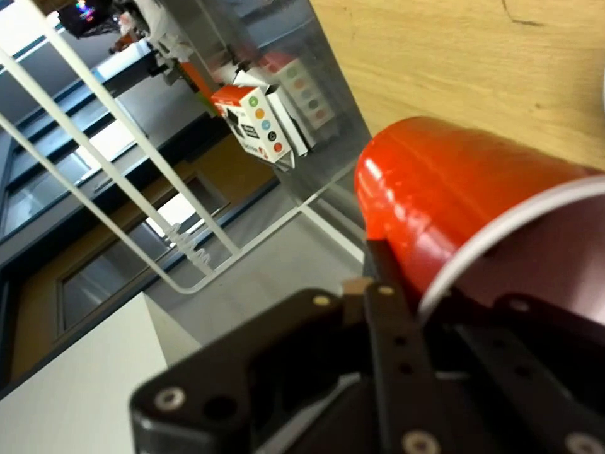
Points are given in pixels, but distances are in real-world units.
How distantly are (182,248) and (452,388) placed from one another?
54.35 inches

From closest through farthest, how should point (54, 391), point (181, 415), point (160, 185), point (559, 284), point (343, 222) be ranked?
point (181, 415), point (559, 284), point (54, 391), point (343, 222), point (160, 185)

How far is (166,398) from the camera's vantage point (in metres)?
0.086

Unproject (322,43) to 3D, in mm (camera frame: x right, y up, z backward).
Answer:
(27, 258, -649)

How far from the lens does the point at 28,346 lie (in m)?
1.982

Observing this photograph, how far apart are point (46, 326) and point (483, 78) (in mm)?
2165

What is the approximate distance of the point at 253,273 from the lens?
1335 mm

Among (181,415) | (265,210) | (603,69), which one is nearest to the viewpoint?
(181,415)

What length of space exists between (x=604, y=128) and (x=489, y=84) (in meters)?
0.103

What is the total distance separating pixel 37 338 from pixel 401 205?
2260 millimetres

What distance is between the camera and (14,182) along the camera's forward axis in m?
3.376

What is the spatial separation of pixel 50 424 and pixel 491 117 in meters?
0.897

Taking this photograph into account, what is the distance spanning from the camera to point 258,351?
9.9cm

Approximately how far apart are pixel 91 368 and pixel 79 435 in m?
0.137

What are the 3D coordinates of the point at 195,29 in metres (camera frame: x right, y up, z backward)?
(-0.258, 0.474, -1.106)

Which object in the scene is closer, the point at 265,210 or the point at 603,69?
the point at 603,69

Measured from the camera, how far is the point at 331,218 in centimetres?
126.5

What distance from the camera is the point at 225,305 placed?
1.308 meters

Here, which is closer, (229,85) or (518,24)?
(518,24)

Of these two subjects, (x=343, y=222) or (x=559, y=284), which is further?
(x=343, y=222)

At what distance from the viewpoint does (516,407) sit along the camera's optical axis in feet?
0.260

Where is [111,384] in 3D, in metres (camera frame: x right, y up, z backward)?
(-0.353, -0.290, -0.845)

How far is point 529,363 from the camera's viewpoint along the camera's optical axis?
0.301ft
